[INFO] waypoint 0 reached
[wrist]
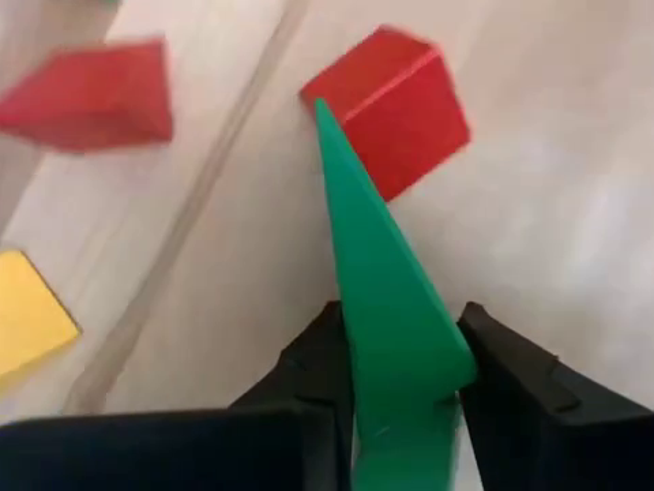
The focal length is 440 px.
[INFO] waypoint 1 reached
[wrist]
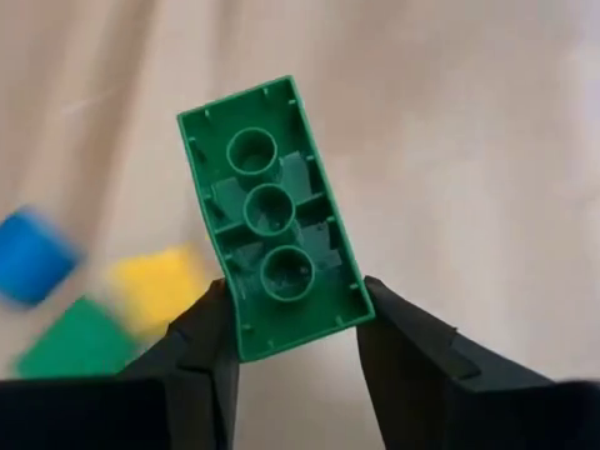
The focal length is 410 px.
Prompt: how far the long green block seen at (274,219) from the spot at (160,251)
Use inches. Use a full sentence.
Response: The long green block seen at (274,219) and the spot at (160,251) sit about 4.0 inches from each other.

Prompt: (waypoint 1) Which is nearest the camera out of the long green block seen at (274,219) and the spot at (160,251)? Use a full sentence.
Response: Between the spot at (160,251) and the long green block seen at (274,219), the nearer to the camera turns out to be the long green block seen at (274,219).

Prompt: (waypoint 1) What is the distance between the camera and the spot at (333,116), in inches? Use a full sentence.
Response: Looking through the camera, the spot at (333,116) is about 8.3 inches away.

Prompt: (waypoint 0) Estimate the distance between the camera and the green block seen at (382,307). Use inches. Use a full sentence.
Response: The estimated depth of the green block seen at (382,307) from the camera is 3.3 inches.

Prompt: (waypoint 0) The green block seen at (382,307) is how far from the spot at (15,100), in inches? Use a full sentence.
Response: A straight line from the spot at (15,100) to the green block seen at (382,307) would be 4.0 inches long.

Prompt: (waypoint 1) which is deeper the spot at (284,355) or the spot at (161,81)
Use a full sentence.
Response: Of the spot at (284,355) and the spot at (161,81), the one sitting further away is the spot at (161,81).

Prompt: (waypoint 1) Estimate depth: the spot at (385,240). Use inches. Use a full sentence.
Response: The distance from the camera to the spot at (385,240) is 7.5 inches.

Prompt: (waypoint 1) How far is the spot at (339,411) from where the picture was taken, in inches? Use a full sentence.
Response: The range from the camera to the spot at (339,411) is 6.4 inches.

